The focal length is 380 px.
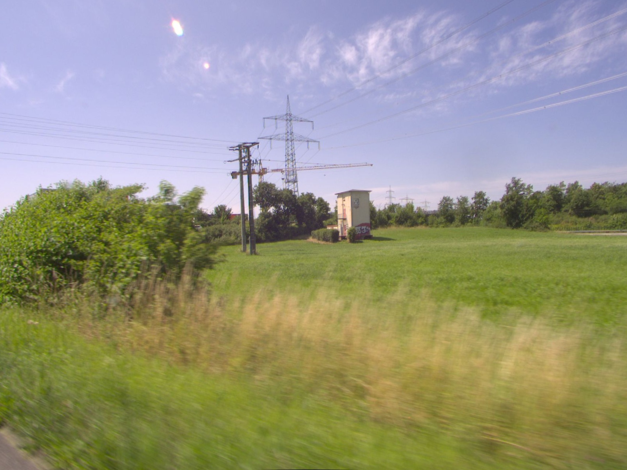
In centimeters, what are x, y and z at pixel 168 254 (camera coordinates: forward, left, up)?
(678, 257, -33)

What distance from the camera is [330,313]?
12919mm

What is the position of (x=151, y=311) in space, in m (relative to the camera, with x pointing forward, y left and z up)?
(6.30, 2.68, -1.22)

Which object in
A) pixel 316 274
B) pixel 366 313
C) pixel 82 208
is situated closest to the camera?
pixel 82 208

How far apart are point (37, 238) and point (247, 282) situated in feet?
41.9

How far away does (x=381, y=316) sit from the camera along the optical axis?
12843mm

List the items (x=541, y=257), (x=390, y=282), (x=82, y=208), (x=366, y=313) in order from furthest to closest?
(x=541, y=257) > (x=390, y=282) > (x=366, y=313) > (x=82, y=208)

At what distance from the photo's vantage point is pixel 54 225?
27.1ft

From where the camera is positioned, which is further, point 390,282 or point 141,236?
point 390,282

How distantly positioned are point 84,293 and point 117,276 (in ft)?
2.11

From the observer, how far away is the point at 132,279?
701 centimetres

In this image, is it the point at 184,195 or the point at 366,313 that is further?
the point at 366,313

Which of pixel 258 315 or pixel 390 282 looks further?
pixel 390 282

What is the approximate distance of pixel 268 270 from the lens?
87.1ft

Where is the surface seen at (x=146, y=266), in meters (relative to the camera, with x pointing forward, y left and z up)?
(7.07, 3.09, -0.56)

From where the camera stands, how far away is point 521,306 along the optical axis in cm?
1389

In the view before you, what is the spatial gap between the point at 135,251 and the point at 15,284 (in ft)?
11.4

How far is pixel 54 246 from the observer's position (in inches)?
328

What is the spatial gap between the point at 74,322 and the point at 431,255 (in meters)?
32.9

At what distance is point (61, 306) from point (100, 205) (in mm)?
3858

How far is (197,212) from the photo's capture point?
754cm

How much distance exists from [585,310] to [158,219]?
1302 centimetres

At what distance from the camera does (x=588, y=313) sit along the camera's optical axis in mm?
11624
